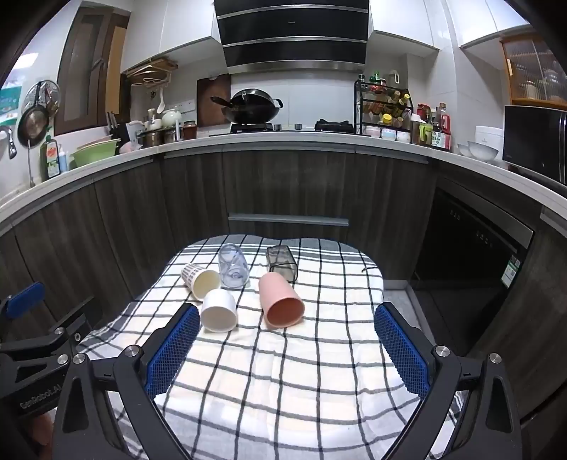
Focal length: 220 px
From the viewpoint of this photo, the black-and-white checked cloth is 276 millimeters away.
At full length, the pink cup @ column 274, row 293 measures close to 114 millimeters.
